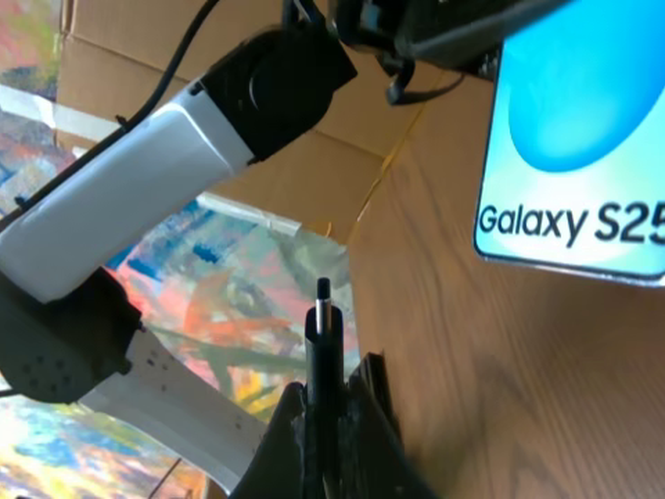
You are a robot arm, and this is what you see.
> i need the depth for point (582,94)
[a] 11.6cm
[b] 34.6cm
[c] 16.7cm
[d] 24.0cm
a
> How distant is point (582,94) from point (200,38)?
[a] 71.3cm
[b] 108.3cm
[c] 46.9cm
a
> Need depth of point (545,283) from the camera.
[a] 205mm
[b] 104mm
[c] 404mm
c
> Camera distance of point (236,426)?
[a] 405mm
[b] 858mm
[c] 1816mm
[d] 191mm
a
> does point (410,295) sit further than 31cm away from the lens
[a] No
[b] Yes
b
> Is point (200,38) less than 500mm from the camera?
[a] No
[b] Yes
a
